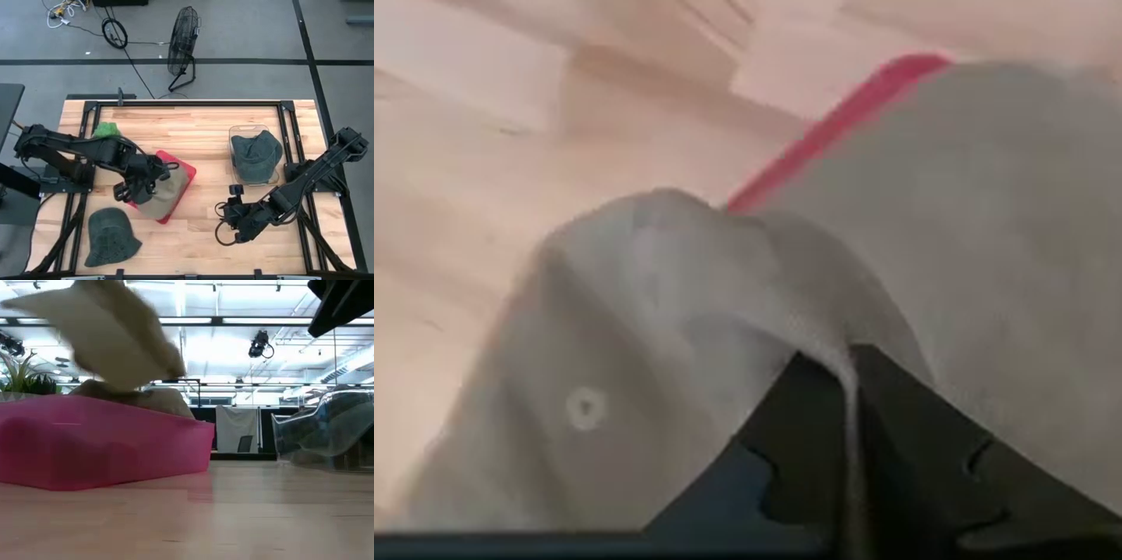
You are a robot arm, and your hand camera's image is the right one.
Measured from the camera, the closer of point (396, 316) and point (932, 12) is point (932, 12).
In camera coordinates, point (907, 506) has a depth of 2.7 inches.
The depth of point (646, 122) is 13.6 inches.
